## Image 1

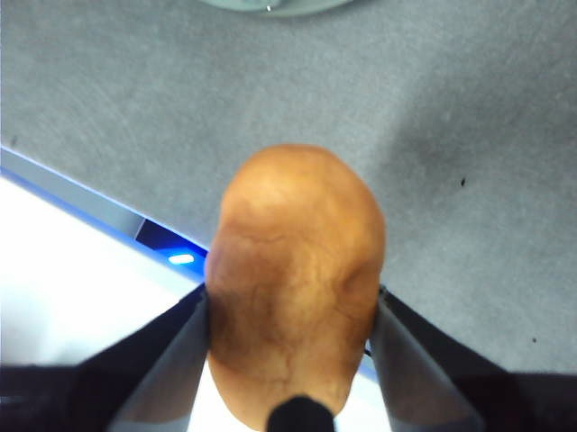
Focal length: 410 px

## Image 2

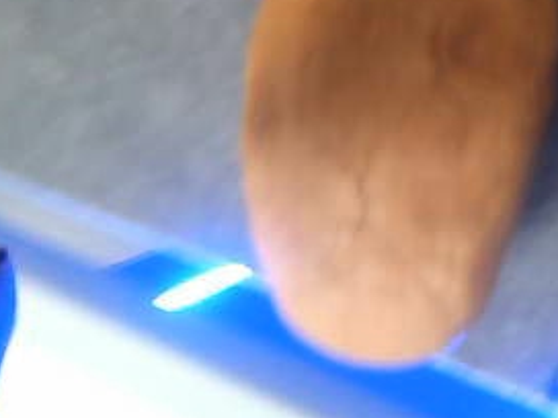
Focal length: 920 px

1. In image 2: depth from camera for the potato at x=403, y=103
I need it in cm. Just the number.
15.2
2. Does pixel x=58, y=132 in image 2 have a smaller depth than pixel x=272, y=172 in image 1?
nope
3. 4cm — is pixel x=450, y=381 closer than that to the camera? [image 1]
nope
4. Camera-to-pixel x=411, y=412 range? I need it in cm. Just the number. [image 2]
22.6
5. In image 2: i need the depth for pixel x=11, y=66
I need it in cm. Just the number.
25.1
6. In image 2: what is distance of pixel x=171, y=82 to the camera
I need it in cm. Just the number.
23.1
